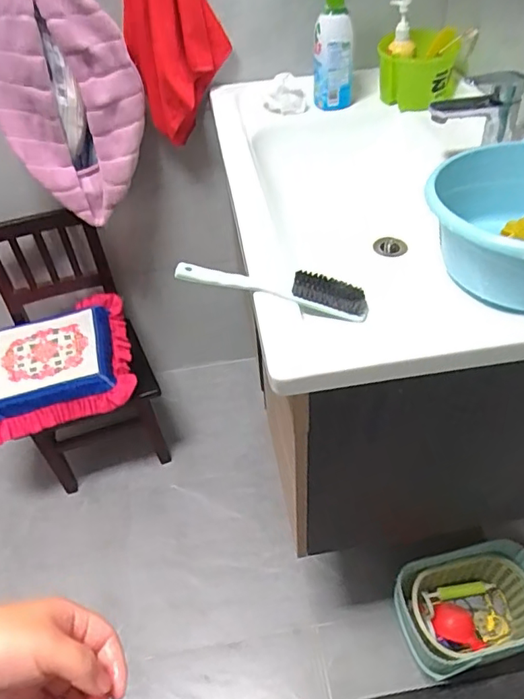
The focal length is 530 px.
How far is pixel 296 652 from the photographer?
1091 mm

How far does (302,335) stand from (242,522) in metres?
0.56

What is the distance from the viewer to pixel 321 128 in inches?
40.66

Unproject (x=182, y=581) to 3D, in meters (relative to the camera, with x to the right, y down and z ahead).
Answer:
(-0.184, 0.535, 1.228)

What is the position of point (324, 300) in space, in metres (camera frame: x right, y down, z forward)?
(0.071, -0.056, 0.604)

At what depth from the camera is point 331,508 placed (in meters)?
0.81

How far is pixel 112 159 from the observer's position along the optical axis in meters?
1.05

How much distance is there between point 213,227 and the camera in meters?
1.34

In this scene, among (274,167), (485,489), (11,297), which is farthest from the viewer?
(11,297)

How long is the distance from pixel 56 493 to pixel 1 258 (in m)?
0.60

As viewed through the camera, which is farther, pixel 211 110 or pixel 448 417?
pixel 211 110

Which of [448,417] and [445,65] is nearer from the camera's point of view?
[448,417]

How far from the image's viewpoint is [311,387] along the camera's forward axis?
55.7 centimetres

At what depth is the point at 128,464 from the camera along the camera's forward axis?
4.674 ft

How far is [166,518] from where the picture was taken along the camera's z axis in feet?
4.39

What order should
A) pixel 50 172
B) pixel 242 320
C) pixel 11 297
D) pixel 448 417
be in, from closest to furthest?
pixel 448 417 < pixel 50 172 < pixel 11 297 < pixel 242 320

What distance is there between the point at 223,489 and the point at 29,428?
49.8 centimetres

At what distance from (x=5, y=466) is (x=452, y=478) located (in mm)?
1162

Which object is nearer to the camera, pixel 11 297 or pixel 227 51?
pixel 227 51

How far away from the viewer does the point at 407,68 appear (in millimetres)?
992

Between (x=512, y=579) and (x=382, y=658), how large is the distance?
0.31m

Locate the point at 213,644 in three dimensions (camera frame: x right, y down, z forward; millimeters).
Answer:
(-103, 622, 1122)

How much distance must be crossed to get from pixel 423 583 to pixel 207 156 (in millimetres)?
1001
